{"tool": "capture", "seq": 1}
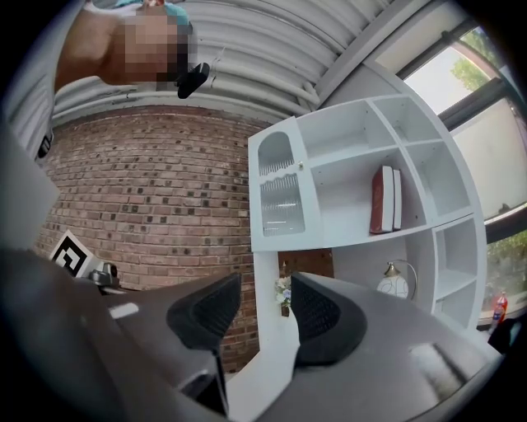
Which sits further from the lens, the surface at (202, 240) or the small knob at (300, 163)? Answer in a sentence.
Measured from the camera, the farther of the small knob at (300, 163) and the surface at (202, 240) is the surface at (202, 240).
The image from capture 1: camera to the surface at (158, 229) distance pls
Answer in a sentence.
The distance from the camera to the surface at (158, 229) is 59.5 cm.
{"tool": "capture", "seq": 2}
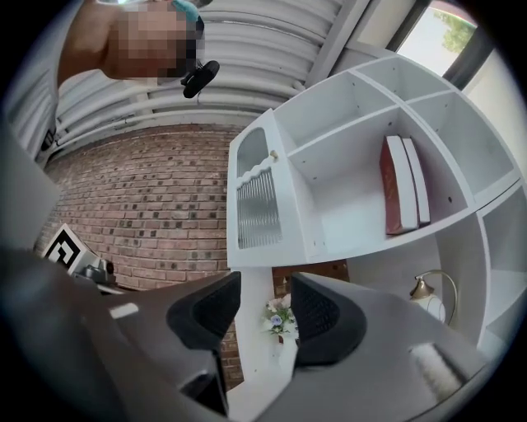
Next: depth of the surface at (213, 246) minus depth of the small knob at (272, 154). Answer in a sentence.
The distance from the camera to the surface at (213, 246) minus the distance to the small knob at (272, 154) comes out to 28.7 cm.
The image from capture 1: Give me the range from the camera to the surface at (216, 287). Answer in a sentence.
The surface at (216, 287) appears at a camera distance of 7.6 cm.
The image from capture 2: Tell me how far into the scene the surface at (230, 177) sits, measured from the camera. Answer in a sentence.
Relative to the camera, the surface at (230, 177) sits at a depth of 55.0 cm.
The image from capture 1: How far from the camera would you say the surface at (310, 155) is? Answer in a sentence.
The range from the camera to the surface at (310, 155) is 74.9 cm.
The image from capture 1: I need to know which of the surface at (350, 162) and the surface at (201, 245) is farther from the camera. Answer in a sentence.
When the surface at (350, 162) and the surface at (201, 245) are compared by camera distance, the farther is the surface at (201, 245).
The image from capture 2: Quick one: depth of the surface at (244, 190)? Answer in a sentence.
The surface at (244, 190) appears at a camera distance of 46.9 cm.
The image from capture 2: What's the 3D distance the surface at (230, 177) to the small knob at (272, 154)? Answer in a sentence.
As the crow flies, the surface at (230, 177) to the small knob at (272, 154) is 25.1 cm.
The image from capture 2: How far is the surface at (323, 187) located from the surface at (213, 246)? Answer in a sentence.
The distance separating the surface at (323, 187) and the surface at (213, 246) is roughly 64.7 cm.
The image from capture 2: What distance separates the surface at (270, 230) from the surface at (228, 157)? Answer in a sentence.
The surface at (270, 230) and the surface at (228, 157) sit about 47.1 cm from each other.
